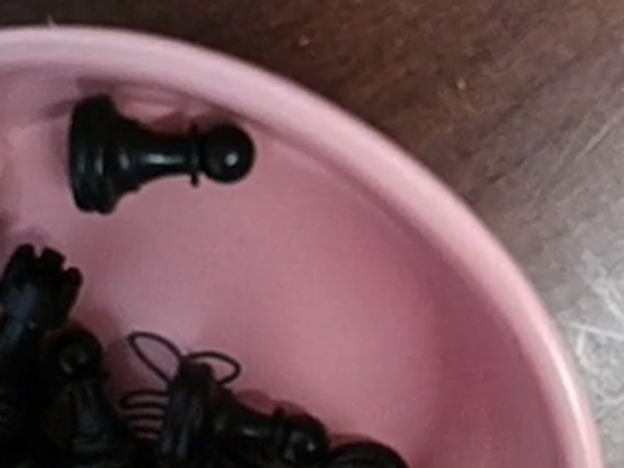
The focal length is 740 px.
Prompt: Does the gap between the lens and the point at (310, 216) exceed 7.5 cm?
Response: yep

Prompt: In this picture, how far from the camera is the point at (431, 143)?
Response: about 10.9 cm

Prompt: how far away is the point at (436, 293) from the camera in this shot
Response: about 10.3 cm

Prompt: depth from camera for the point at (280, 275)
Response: about 10.6 cm

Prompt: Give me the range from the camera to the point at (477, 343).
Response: about 10.1 cm

